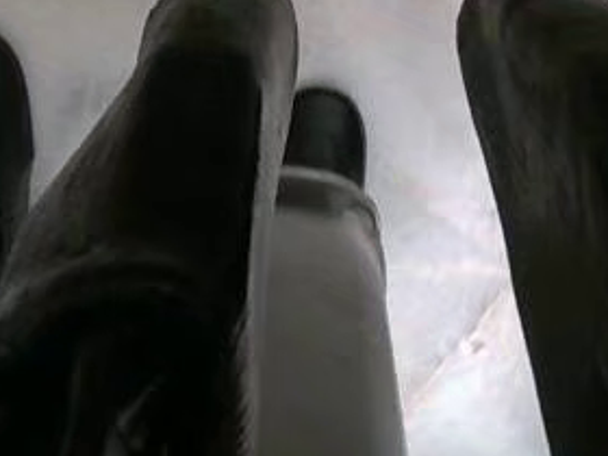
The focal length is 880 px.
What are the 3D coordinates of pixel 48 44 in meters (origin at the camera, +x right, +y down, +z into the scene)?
(-0.174, -0.126, 0.592)

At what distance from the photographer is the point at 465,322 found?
2.098ft

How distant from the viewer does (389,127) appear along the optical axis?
603 millimetres

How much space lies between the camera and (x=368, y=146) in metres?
0.61

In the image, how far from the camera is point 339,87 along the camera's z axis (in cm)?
59.6

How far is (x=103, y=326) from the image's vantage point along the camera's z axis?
0.257 ft

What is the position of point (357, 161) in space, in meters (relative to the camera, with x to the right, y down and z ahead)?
(0.036, -0.045, 0.582)

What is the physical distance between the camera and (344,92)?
0.60m

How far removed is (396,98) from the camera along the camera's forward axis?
59.7 cm

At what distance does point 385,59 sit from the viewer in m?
0.59

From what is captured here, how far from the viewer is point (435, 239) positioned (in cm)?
62.3
